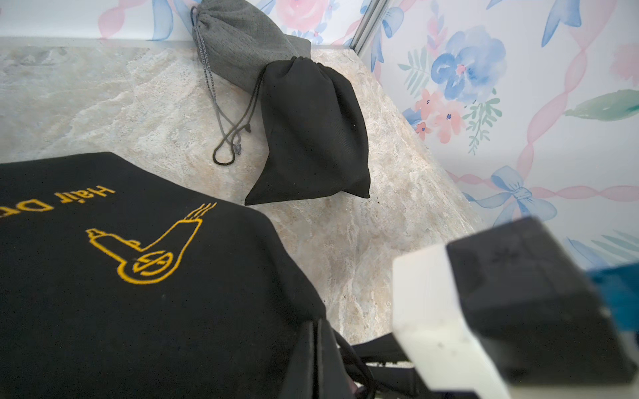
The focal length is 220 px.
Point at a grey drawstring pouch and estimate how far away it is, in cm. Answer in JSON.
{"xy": [240, 40], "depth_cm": 32.9}
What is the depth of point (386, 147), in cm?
50.8
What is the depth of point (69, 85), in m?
0.284
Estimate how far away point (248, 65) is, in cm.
34.3
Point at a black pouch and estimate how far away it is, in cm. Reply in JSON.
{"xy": [316, 165], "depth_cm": 29.0}
